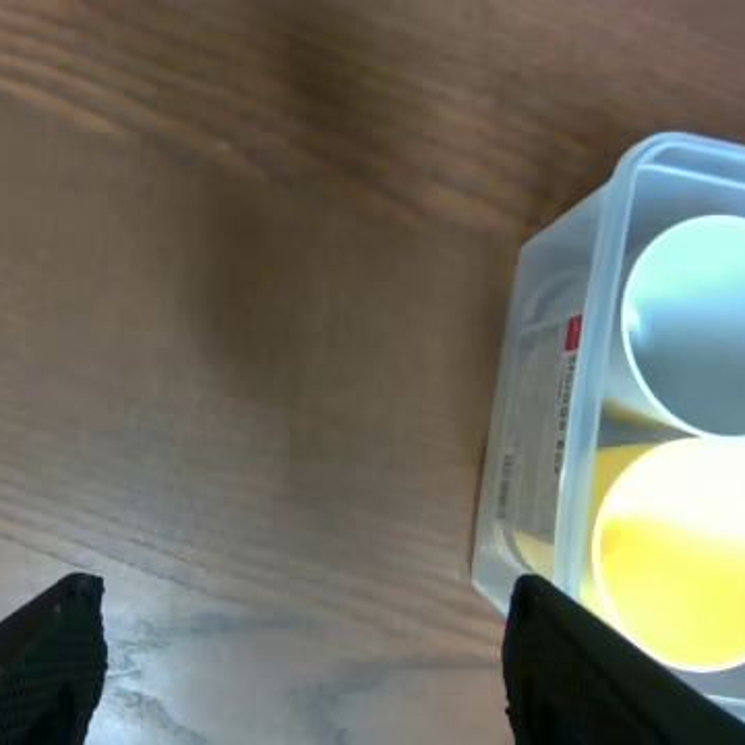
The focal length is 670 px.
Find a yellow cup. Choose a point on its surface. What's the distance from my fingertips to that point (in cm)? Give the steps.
Where the fingertips would meet: pixel (287, 612), depth ~ 9.5 cm
Yellow cup: pixel (696, 530), depth ~ 23.4 cm
Forward = object depth - fingertip depth = 23.4 - 9.5 = 13.9 cm
Right of the fingertips ~ 14.2 cm
Down from the fingertips ~ 2.1 cm
Distance = sqrt(forward**2 + right**2 + down**2) = sqrt(13.9**2 + 14.2**2 + 2.1**2) = 20.0 cm
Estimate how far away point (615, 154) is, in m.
0.319
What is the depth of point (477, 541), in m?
0.293
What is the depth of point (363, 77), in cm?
30.5
